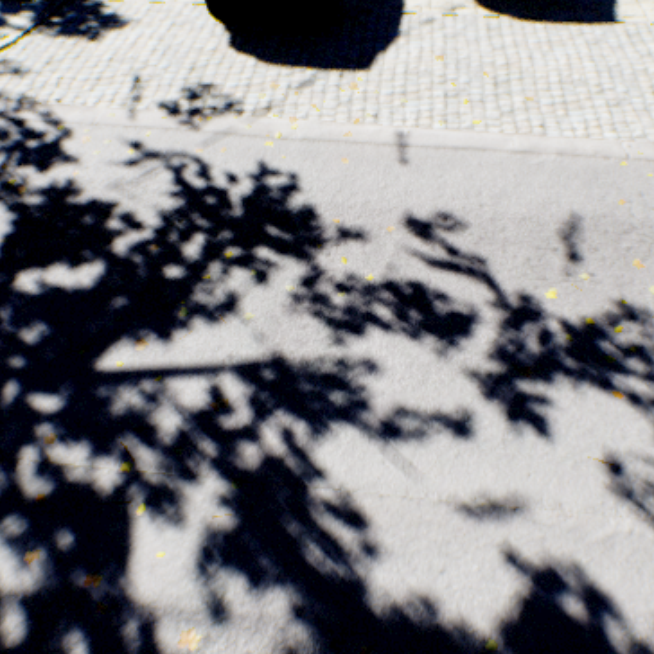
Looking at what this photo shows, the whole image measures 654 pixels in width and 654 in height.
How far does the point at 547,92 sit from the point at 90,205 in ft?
19.6

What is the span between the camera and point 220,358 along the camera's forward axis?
5184mm

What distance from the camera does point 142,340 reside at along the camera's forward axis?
5.32 metres

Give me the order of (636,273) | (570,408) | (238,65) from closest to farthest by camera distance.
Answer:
1. (570,408)
2. (636,273)
3. (238,65)

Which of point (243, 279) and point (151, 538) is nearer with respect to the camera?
point (151, 538)

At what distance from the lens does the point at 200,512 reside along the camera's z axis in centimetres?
438

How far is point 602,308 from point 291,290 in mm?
2980

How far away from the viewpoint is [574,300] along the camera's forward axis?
542cm

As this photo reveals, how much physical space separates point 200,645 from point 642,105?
7840mm

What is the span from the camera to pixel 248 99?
24.9ft

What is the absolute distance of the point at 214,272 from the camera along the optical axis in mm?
5800

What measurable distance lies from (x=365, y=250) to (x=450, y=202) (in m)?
1.21

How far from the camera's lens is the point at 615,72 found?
7.74 m

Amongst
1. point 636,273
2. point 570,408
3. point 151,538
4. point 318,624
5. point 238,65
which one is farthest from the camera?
point 238,65

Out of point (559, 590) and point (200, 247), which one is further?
point (200, 247)

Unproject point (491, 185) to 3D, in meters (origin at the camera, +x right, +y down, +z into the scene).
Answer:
(1.89, -1.63, 6.44)

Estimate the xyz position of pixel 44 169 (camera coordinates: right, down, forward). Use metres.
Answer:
(-3.34, -1.88, 6.86)

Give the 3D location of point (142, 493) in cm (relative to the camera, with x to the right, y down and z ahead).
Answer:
(-139, 125, 449)

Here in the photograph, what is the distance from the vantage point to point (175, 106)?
7561 mm

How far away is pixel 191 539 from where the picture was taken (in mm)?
4269

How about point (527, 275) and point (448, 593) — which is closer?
point (448, 593)

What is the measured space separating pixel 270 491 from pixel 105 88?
6.23 metres

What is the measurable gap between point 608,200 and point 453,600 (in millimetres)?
4593
